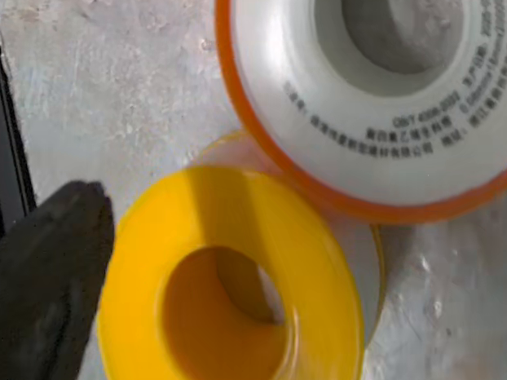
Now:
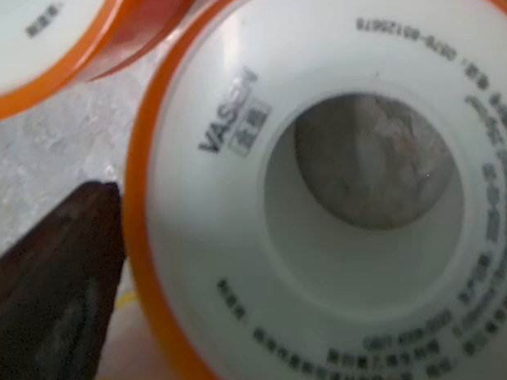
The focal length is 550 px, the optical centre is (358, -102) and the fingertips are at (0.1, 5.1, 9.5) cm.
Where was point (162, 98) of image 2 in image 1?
out of view
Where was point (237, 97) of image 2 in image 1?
out of view
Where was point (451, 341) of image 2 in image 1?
[459, 116]
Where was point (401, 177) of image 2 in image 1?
[427, 28]
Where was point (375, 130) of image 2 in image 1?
out of view
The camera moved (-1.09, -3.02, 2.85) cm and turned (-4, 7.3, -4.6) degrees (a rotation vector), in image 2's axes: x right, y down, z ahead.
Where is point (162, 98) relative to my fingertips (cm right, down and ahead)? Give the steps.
Match in image 1: out of view, so can't triangulate
Estimated depth ≈ 8.5 cm
Right of the camera ≈ -3.0 cm
Down from the camera ≈ 2.9 cm
From the fingertips = (right, down, depth) − fingertips = (-3.0, 2.9, 8.5) − (0.1, 5.1, 9.5) = (-3.1, -2.2, -1.0) cm
Would closing now pinch that exact spot? no
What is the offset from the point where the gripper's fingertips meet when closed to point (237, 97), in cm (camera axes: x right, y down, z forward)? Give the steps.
Match in image 1: out of view, so can't triangulate
Estimated depth ≈ 8.3 cm
Right of the camera ≈ -1.8 cm
Down from the camera ≈ 2.8 cm
From the fingertips = (right, down, depth) − fingertips = (-1.8, 2.8, 8.3) − (0.1, 5.1, 9.5) = (-1.9, -2.3, -1.2) cm
Would closing now pinch that exact spot? no
